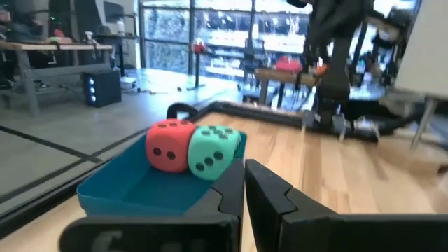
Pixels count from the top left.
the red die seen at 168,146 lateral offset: 4 inches left
